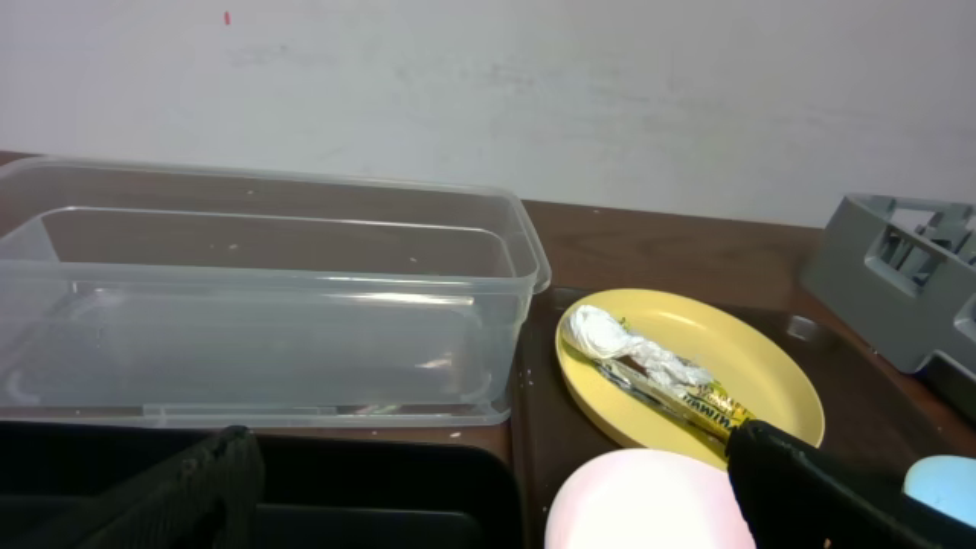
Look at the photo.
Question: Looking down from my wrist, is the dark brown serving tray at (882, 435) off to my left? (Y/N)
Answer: N

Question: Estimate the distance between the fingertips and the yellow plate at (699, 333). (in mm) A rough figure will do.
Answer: 359 millimeters

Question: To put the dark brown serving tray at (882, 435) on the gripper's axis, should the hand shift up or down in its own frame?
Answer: down

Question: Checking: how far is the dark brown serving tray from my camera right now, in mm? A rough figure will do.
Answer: 349 millimeters

